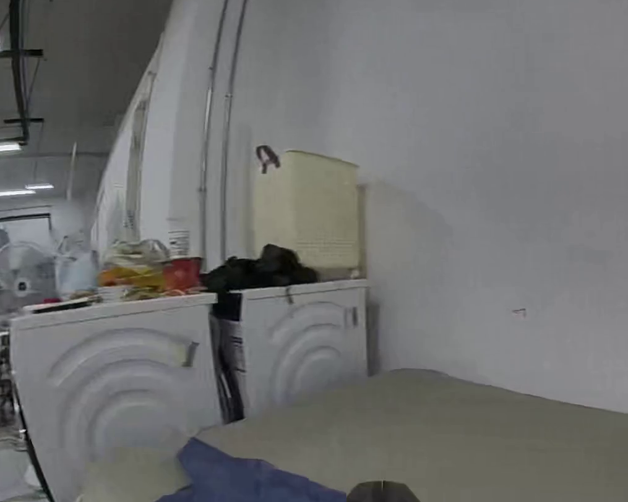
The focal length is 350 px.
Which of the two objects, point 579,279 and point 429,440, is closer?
point 429,440

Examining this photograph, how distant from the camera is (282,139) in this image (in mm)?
2182

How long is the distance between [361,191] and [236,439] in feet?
3.94

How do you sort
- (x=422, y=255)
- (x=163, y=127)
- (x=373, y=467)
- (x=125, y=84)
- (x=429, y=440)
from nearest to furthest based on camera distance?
(x=373, y=467) → (x=429, y=440) → (x=422, y=255) → (x=163, y=127) → (x=125, y=84)

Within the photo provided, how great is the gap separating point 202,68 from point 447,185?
157.4 cm

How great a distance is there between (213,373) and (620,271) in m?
1.23

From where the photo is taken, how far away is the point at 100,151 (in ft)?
18.51

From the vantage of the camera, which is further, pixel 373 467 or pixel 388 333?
pixel 388 333

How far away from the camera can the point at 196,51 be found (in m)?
1.88

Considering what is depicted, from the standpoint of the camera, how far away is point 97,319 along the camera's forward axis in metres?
0.77

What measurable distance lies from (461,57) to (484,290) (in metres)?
0.94

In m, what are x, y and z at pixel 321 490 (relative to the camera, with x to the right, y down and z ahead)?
(-0.003, 0.391, 0.489)

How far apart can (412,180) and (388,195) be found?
0.14 metres

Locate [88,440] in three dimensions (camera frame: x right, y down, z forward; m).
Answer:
(-0.601, 0.426, 0.699)

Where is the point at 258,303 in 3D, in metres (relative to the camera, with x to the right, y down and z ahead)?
(-0.169, 0.153, 1.061)

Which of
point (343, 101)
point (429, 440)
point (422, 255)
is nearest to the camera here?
point (429, 440)

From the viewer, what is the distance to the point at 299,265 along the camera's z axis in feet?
3.95

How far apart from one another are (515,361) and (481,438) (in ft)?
1.53

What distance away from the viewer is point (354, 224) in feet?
4.86

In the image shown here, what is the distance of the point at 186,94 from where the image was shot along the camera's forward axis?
6.027ft

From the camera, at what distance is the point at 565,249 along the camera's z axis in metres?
0.90

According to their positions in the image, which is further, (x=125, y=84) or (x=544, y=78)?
(x=125, y=84)

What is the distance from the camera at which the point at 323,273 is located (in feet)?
4.43
